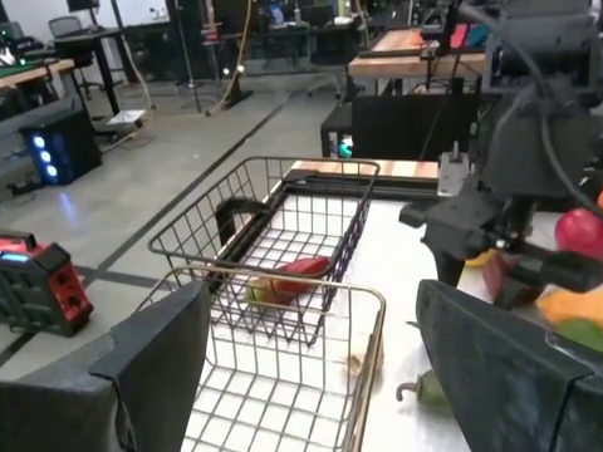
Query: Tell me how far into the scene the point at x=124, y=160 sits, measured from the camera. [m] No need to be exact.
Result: 3.70 m.
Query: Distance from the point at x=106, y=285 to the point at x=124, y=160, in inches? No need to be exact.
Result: 78 in.
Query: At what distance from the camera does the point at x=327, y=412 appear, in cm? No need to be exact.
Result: 40 cm.
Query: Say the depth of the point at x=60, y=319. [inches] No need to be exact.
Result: 66 in.
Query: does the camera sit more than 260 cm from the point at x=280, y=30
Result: Yes.
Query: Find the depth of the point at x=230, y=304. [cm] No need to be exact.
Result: 54 cm.
